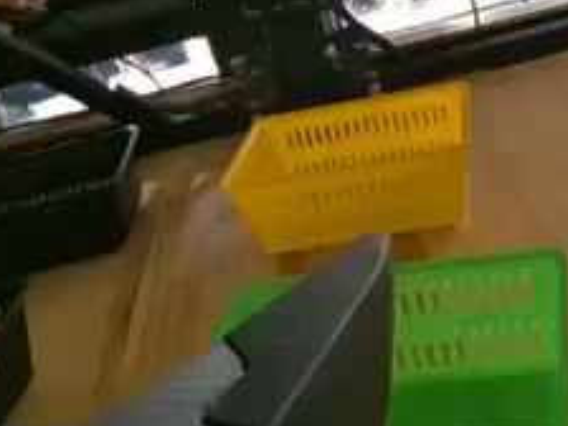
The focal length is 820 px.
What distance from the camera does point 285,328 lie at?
0.079 m

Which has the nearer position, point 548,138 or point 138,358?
point 138,358

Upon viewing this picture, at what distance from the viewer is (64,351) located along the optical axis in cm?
50.9

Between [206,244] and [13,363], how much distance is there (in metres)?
0.150

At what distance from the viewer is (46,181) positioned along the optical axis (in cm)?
72.7

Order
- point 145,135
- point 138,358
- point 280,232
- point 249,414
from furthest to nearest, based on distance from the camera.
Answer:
point 145,135, point 280,232, point 138,358, point 249,414

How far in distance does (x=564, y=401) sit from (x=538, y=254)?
7.5 centimetres

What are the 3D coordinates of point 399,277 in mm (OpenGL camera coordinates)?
(53, -29, -377)

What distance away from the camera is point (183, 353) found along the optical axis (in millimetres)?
470

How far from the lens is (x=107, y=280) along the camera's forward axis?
576 mm

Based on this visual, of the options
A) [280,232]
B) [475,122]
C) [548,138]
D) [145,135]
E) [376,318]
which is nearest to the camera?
[376,318]

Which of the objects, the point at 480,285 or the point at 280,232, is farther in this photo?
the point at 280,232

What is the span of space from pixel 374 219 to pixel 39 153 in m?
0.338

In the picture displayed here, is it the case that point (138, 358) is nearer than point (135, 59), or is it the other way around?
point (138, 358)

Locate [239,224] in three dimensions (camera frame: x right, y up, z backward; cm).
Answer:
(-2.8, -0.7, -59.5)

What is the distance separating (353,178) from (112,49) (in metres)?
0.720

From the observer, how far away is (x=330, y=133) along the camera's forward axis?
1.901 ft

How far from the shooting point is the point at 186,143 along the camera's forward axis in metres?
0.782

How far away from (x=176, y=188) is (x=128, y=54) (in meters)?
0.518

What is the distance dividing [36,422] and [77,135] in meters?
0.370

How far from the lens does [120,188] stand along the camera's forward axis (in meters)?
0.612

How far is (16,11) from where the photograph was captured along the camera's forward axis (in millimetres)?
1137

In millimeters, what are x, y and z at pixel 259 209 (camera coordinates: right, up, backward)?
(-12, 3, -521)
